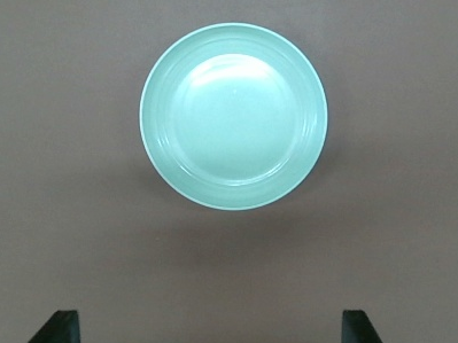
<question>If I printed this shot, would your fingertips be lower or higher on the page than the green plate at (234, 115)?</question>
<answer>lower</answer>
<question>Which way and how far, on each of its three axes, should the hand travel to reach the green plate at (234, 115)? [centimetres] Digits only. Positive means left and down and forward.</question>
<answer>(-0.4, -7.3, 33.2)</answer>
